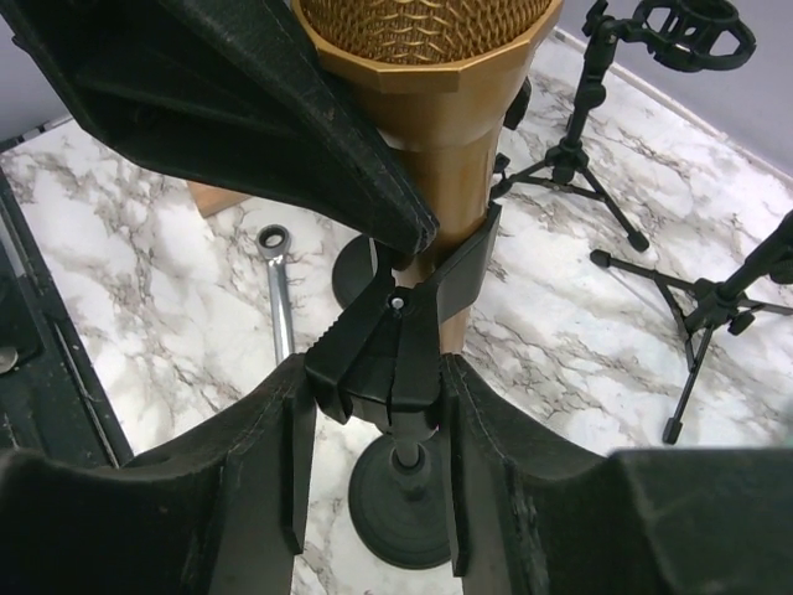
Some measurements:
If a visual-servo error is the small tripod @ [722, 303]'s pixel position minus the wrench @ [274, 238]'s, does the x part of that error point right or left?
right
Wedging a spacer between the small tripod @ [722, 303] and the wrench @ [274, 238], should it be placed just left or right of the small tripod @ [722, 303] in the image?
left
